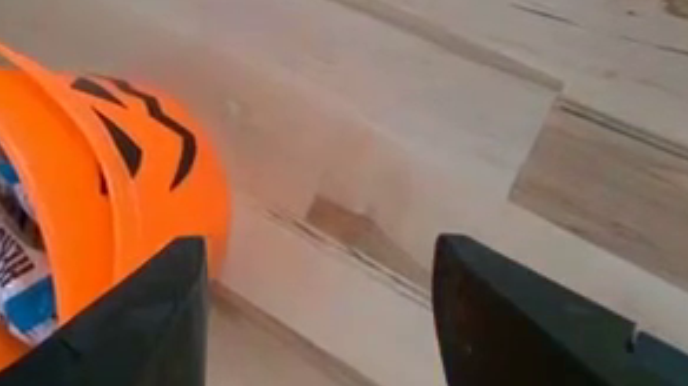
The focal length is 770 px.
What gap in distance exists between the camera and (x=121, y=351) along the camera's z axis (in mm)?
70

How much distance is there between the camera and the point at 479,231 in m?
0.275

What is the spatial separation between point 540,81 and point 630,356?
0.640ft

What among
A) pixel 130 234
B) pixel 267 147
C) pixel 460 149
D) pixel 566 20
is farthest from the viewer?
pixel 267 147

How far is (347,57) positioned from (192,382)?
204mm

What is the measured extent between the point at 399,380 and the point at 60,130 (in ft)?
0.518

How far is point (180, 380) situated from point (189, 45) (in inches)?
9.40

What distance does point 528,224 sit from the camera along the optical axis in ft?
0.880

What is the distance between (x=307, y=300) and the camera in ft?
1.005

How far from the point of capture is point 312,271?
0.303m

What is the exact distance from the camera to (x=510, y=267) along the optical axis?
3.84 inches

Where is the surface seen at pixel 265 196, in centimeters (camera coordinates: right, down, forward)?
(-3.2, 0.1, 30.4)

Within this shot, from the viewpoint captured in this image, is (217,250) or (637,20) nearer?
(637,20)

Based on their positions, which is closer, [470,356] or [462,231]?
[470,356]

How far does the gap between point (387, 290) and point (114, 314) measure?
22.0 cm

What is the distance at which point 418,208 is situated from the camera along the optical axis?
0.282 m

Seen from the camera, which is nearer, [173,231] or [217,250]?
[173,231]

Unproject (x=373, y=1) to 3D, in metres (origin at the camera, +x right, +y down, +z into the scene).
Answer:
(0.010, -0.069, 0.272)

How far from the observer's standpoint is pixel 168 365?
0.252ft

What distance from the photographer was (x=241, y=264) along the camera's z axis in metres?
0.315

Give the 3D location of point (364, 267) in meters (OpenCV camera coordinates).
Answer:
(0.007, 0.028, 0.294)

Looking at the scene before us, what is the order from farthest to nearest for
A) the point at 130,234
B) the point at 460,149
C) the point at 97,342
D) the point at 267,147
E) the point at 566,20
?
1. the point at 267,147
2. the point at 460,149
3. the point at 566,20
4. the point at 130,234
5. the point at 97,342
